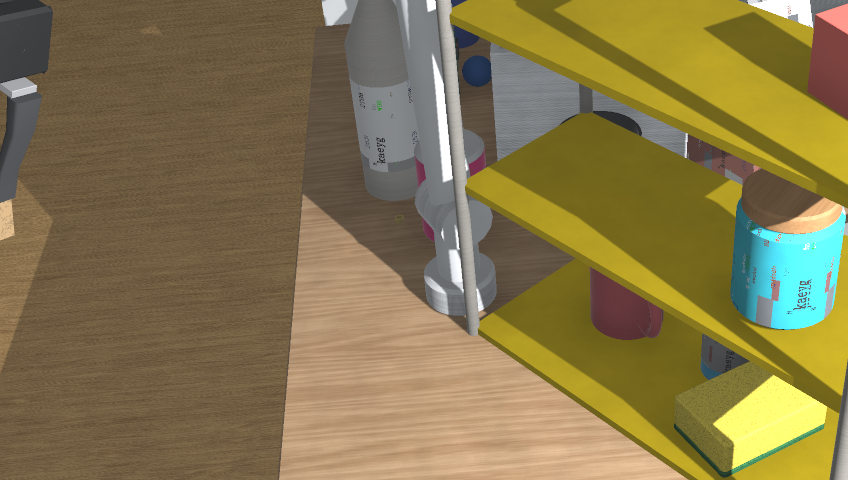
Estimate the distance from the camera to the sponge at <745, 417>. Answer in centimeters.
106.0 cm
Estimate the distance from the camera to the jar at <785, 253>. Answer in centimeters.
89.8 cm
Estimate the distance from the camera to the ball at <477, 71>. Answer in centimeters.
159.1 cm
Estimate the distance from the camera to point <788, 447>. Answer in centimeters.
108.2 cm
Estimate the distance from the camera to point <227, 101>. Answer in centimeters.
321.2 cm
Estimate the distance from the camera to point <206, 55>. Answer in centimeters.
341.6 cm
